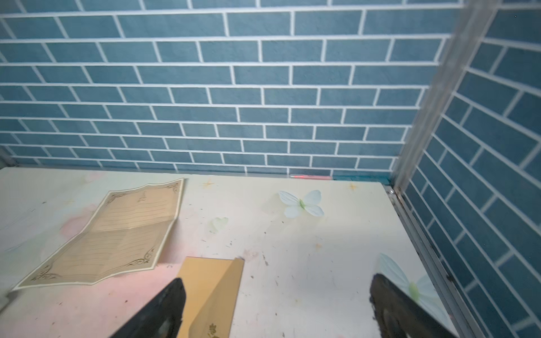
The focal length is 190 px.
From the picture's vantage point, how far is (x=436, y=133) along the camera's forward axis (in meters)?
0.40

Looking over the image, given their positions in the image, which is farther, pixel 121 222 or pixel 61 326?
pixel 121 222

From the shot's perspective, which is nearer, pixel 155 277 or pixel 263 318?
pixel 263 318

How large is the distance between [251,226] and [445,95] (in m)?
0.45

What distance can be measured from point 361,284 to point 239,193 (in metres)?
0.31

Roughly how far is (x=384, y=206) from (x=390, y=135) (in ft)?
0.52

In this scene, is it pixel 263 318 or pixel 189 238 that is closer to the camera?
pixel 263 318

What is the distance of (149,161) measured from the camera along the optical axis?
0.58 m

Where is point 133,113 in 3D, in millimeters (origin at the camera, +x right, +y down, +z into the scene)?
(-365, -153, 489)

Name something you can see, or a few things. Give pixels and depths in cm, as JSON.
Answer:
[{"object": "mustard envelope", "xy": [210, 287], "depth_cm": 31.5}]

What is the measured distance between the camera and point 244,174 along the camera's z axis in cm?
56.4

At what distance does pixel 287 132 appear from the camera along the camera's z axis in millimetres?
480

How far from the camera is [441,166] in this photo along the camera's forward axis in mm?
386

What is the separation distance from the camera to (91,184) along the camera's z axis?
1.698 feet

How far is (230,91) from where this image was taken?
17.05 inches

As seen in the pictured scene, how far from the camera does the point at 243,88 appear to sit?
16.77 inches

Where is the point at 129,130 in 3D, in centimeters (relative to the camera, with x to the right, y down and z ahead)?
(-40.0, -11.9, 52.1)

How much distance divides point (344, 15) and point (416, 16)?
122mm
